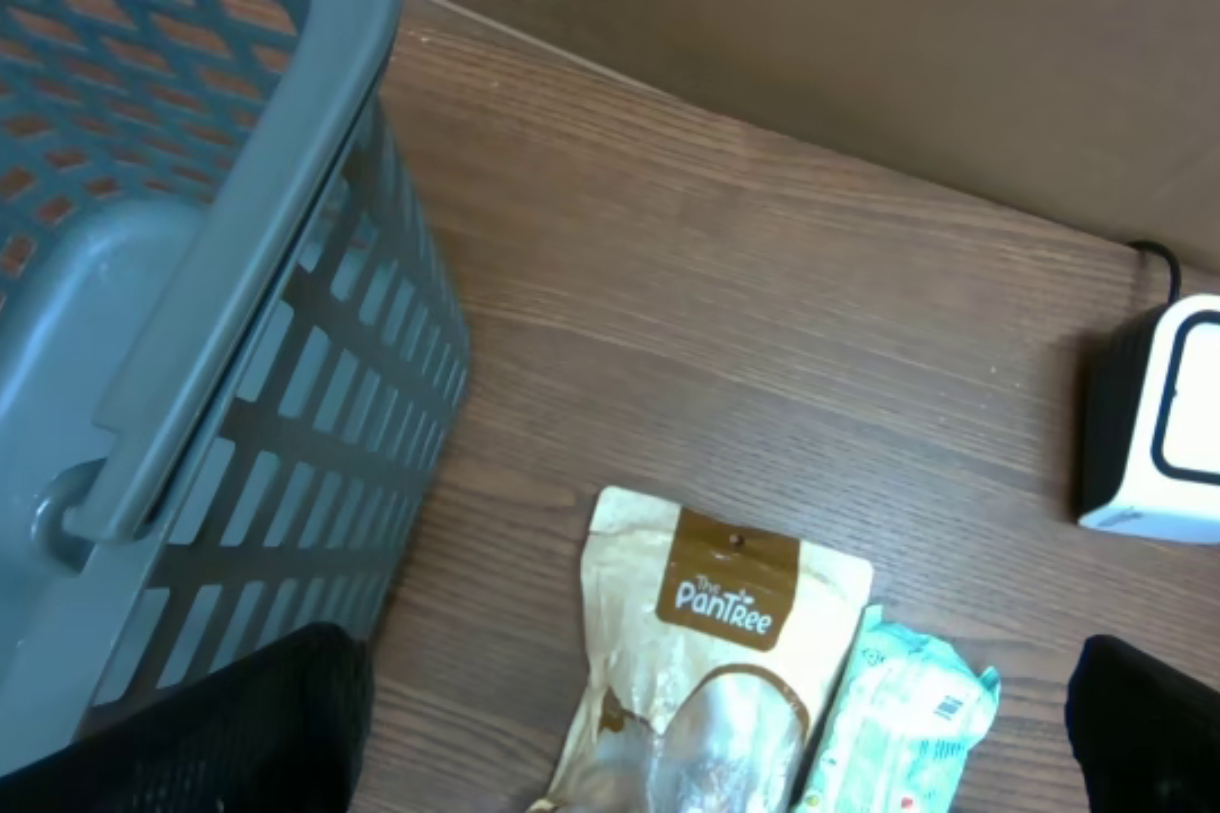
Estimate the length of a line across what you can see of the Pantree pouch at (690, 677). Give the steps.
Physical size ≈ 12.3 cm
Edge pixels: (587, 652), (822, 710)
Apparent size = √((822 − 587)² + (710 − 652)²) = 242 px
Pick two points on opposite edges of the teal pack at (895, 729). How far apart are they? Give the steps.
Physical size ≈ 7.5 cm
Edge pixels: (833, 707), (967, 755)
Apparent size = √((967 − 833)² + (755 − 707)²) = 142 px
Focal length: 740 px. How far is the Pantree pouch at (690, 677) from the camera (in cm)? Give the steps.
Distance = focal length × physical size ÷ apparent size = 740 × 12.3 ÷ 242 = 37.6 cm
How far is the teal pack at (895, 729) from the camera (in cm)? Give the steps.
Distance = focal length × physical size ÷ apparent size = 740 × 7.5 ÷ 142 = 39.1 cm
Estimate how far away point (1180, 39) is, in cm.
32.3
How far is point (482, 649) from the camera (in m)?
0.387
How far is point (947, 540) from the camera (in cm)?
41.4
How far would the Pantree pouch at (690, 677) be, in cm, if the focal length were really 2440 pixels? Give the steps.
Distance = focal length × physical size ÷ apparent size = 2440 × 12.3 ÷ 242 = 124.0 cm
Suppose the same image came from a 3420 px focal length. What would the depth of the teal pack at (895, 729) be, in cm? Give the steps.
Distance = focal length × physical size ÷ apparent size = 3420 × 7.5 ÷ 142 = 180.6 cm
